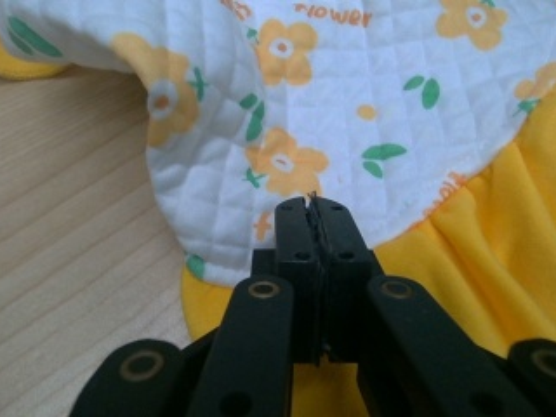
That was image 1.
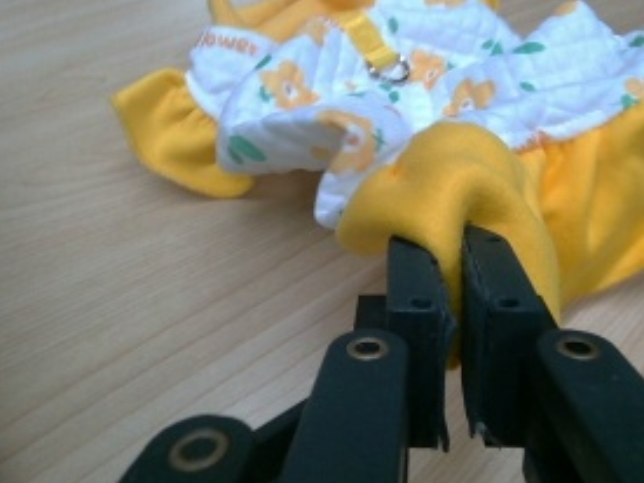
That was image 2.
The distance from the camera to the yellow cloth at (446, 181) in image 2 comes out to 10.5 centimeters.
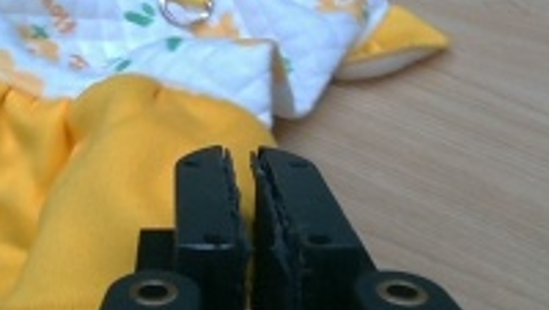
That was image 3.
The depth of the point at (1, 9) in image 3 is 23.6 centimeters.
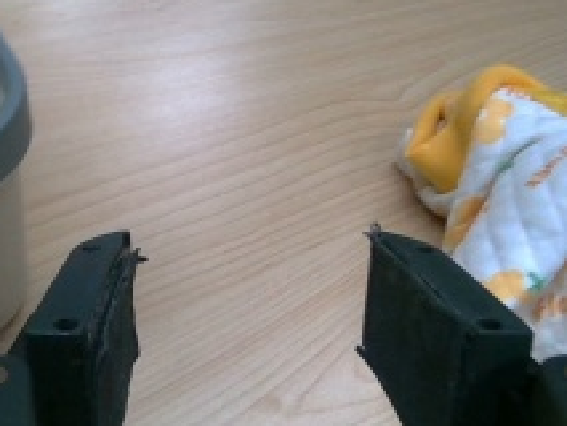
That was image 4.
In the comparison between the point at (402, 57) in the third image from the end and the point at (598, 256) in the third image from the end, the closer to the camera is the point at (598, 256) in the third image from the end.
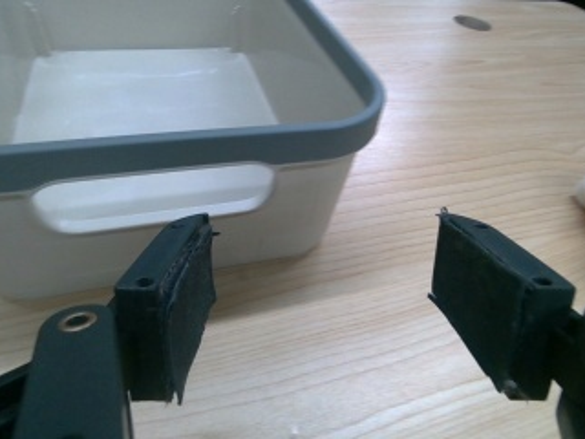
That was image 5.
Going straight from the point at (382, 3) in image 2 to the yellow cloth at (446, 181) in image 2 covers 18.7 centimeters.
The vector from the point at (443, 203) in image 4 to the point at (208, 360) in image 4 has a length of 12.7 centimeters.
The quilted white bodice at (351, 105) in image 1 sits 12.1 centimeters from the camera.
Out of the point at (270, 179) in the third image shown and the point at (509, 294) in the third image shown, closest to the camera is the point at (270, 179) in the third image shown.
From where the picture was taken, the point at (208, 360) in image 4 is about 20.6 centimeters away.
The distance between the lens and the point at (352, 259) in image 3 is 7.6 centimeters.
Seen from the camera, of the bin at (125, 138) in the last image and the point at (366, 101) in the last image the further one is the point at (366, 101) in the last image.
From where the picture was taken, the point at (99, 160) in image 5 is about 12.5 centimeters away.
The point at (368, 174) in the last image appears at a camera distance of 27.6 centimeters.
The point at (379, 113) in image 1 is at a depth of 12.0 centimeters.
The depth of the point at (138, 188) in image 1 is 12.4 centimeters.
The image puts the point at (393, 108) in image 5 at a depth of 34.1 centimeters.
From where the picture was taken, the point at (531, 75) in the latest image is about 42.6 centimeters away.
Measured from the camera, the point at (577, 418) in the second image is 5.5 centimeters away.
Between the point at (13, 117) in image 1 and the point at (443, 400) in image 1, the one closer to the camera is the point at (443, 400) in image 1.
